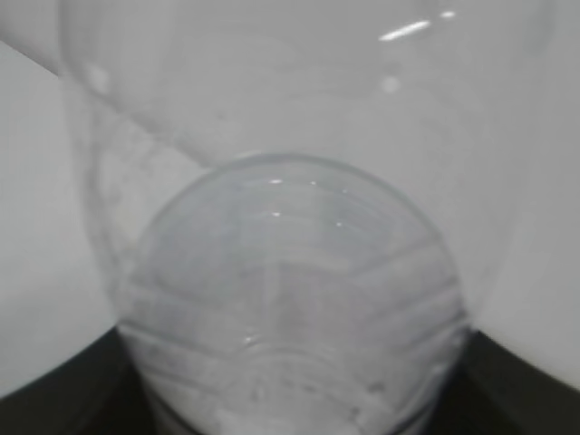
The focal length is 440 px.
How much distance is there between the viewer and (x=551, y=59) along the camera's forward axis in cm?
33.1

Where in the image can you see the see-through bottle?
[291, 272]

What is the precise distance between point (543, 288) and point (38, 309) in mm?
430

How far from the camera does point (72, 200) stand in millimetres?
478

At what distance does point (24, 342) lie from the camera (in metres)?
0.34

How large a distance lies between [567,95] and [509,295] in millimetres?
185

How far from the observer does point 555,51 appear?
1.075 ft

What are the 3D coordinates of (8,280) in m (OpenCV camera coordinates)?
(-0.243, 0.068, 0.385)

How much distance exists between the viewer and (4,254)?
406 millimetres

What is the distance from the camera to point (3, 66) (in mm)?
681

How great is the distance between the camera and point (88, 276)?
0.41 meters

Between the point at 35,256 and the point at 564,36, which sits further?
the point at 35,256

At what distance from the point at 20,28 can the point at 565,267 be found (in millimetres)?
798

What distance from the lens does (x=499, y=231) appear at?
38.9cm

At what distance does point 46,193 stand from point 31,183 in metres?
0.03

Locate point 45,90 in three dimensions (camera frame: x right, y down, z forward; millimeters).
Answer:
(-357, -161, 651)
